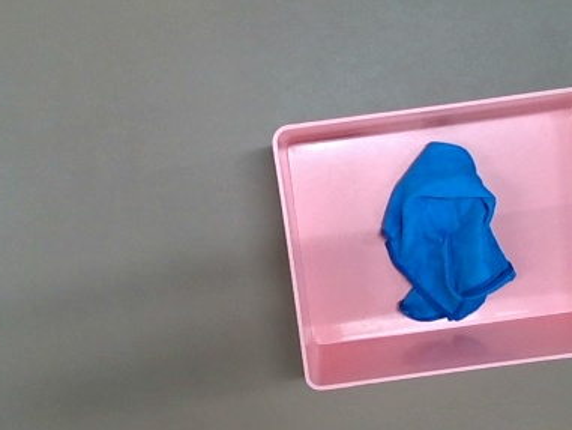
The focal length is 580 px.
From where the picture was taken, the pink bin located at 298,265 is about fifty-six centimetres away.
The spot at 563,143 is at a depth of sixty centimetres.
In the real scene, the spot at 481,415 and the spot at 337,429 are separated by sixteen centimetres, point to point.
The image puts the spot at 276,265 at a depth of sixty-two centimetres.
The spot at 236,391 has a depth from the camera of sixty-three centimetres.
